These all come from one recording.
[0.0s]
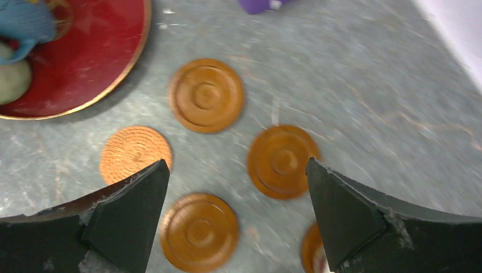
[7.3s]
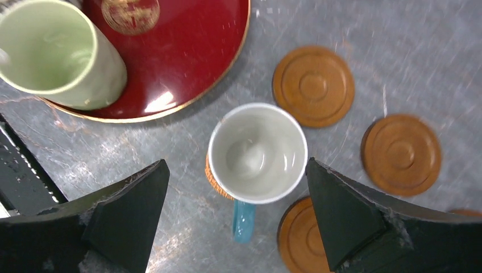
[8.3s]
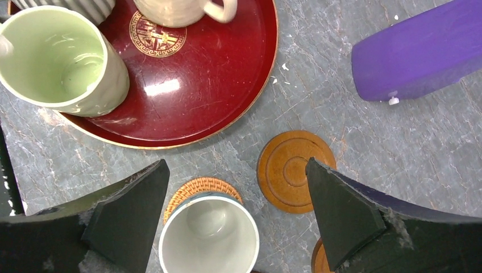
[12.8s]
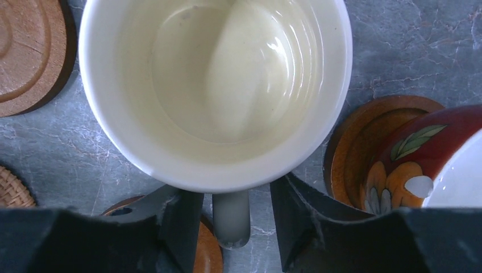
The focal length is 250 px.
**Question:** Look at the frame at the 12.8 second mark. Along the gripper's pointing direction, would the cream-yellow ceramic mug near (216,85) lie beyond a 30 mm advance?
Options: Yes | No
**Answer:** No

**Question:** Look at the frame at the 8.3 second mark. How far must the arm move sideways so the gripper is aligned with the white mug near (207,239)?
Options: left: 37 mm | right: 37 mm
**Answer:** left: 37 mm

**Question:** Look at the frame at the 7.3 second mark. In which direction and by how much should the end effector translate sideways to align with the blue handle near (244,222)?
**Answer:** right: 5 mm

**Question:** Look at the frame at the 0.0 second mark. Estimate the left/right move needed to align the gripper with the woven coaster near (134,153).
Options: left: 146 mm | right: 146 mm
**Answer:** left: 146 mm

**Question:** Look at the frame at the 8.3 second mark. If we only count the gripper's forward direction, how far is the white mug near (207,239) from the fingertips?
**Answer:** 10 mm

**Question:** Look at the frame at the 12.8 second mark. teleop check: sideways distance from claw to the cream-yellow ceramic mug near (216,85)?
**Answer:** left: 11 mm

